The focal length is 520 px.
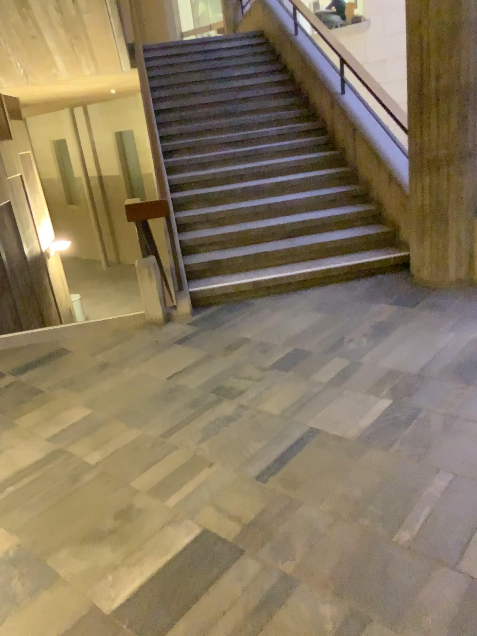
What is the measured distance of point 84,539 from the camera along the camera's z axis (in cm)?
199

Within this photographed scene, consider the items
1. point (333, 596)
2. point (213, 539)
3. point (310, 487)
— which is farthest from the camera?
point (310, 487)

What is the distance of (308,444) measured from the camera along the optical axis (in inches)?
94.1

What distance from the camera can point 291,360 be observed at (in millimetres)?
3225

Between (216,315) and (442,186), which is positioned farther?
(216,315)

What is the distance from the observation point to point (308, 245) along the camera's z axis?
4.75m

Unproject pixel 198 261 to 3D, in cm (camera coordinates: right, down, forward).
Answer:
(-35, -45, 469)

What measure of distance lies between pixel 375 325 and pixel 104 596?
8.01 ft

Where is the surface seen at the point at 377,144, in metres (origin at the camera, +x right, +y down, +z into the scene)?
(1.32, -1.57, 4.93)

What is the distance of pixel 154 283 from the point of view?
163 inches

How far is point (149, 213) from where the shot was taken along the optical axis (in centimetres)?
396

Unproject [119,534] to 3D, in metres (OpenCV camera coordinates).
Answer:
(-0.45, 0.85, 1.99)

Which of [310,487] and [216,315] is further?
[216,315]

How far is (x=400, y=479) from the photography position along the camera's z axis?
208cm

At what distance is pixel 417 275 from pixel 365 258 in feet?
1.79

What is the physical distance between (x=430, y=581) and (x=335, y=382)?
1342 millimetres

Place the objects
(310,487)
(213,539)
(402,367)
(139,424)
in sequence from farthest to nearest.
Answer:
1. (402,367)
2. (139,424)
3. (310,487)
4. (213,539)

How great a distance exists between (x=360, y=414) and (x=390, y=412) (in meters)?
0.14

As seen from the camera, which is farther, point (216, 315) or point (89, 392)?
point (216, 315)

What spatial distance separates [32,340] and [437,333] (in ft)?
9.94

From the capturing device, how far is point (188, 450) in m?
2.47

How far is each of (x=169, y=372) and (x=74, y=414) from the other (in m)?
0.63

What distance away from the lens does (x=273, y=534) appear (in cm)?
189
